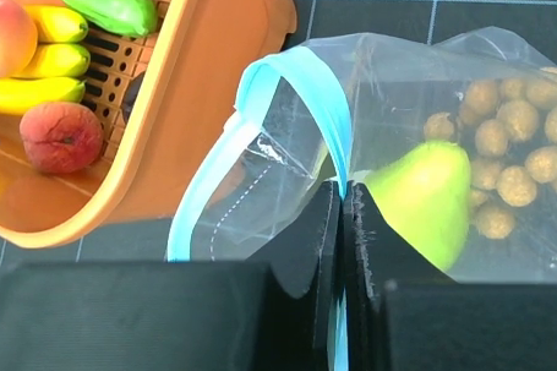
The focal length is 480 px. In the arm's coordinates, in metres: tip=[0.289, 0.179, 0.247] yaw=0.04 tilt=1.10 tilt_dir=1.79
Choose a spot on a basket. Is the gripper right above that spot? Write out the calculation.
Basket: at (228, 16)
Spot straight below the gripper: (449, 215)
Gap right in the image ≈ -0.122 m
Gap up in the image ≈ 0.127 m
Image right, in the arm's axes = (cos(yaw), sin(yaw)) = (cos(0.04), sin(0.04)) = (0.999, 0.040)
Image up, in the arm's axes = (-sin(yaw), cos(yaw)) = (-0.040, 0.999)
Move = gap right × image right + gap up × image up = -0.122 × (0.999, 0.040) + 0.127 × (-0.040, 0.999) = (-0.127, 0.122) m
Target = tip + move = (0.289, 0.179) + (-0.127, 0.122) = (0.162, 0.301) m
Distance to move = √((-0.127)² + 0.122²) = 0.176 m
Lined up (within 0.02 m)? 0.176 ≥ 0.02, so no
